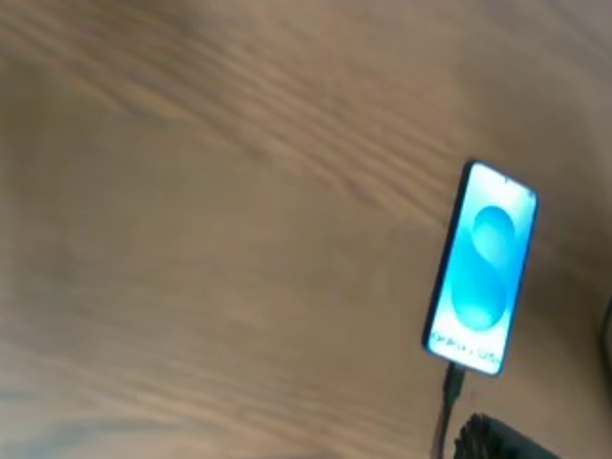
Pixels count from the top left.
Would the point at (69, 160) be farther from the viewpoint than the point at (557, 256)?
No.
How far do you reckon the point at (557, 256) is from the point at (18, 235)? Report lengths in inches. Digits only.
17.5
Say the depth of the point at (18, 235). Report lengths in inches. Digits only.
13.5
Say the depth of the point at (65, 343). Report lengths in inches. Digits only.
13.8
